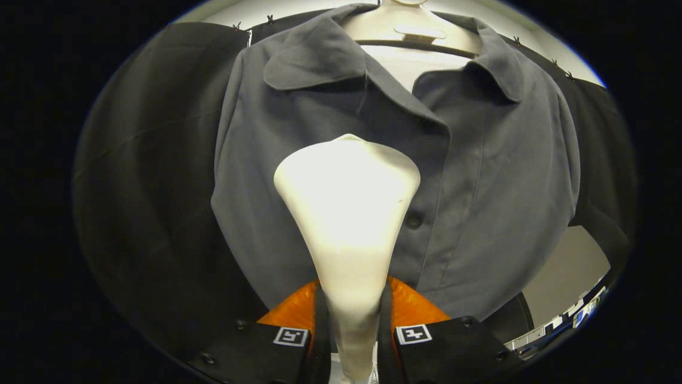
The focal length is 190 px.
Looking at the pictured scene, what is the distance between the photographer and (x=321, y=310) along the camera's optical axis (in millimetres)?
94

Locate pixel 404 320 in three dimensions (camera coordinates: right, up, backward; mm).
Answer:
(32, -80, -77)

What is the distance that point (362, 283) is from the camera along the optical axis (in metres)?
0.11

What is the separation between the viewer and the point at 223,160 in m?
0.19

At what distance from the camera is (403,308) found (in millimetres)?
89

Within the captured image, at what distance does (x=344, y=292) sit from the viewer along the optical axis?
0.11 m

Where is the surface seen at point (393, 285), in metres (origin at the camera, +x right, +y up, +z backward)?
(0.037, -0.078, -0.120)

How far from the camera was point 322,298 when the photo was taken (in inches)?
4.28

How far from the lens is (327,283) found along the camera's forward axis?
0.11m

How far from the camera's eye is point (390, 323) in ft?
0.25

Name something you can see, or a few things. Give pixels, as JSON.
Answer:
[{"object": "shirt", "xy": [492, 173]}, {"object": "steamer", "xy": [347, 215]}]
